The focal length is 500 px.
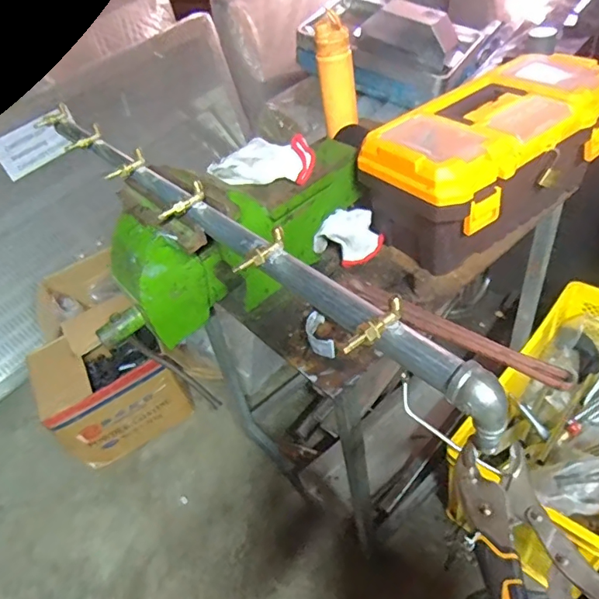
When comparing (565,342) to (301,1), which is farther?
(301,1)

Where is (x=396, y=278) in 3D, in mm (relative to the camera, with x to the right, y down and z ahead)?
(158, -34, 817)

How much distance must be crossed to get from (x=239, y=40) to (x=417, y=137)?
1.67m

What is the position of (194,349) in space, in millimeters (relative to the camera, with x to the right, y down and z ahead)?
(-331, 157, 1573)

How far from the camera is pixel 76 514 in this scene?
1.40 meters

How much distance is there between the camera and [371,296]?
0.75 metres

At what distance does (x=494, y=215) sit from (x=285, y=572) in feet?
3.09

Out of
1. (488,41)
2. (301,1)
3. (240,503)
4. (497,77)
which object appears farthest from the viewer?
(301,1)

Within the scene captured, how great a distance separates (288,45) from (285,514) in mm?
1936

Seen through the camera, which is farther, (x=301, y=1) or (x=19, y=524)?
(x=301, y=1)

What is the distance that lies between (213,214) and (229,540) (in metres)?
0.95

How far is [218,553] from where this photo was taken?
1231 millimetres

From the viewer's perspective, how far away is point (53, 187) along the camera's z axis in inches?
67.45

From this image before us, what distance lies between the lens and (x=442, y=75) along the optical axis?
156.2cm

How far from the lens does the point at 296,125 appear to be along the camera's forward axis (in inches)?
64.66

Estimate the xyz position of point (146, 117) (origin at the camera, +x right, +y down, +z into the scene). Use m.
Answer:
(-0.601, -0.714, 1.963)

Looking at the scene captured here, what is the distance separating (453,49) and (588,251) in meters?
0.81

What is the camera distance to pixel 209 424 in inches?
60.62

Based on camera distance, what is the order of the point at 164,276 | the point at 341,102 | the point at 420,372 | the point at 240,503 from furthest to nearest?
the point at 240,503, the point at 341,102, the point at 164,276, the point at 420,372

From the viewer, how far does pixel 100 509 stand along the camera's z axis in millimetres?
1388

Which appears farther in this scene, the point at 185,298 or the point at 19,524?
the point at 19,524

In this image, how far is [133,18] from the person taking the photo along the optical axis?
230.8 cm

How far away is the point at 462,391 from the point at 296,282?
7.55 inches
